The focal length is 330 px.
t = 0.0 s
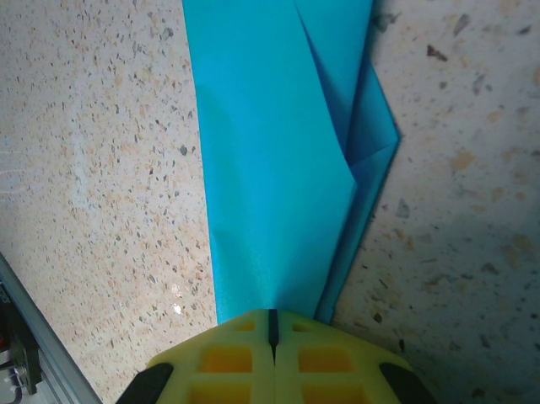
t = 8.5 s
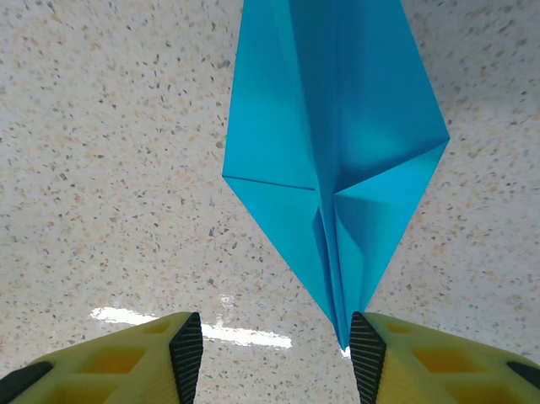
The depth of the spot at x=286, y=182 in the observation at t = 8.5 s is 17.2 centimetres.
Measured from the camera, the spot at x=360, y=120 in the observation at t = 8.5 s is 15.9 centimetres away.
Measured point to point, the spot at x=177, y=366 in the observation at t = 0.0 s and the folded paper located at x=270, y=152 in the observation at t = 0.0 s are 5.1 centimetres apart.
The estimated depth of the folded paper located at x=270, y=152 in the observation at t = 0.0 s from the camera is 8.2 centimetres.
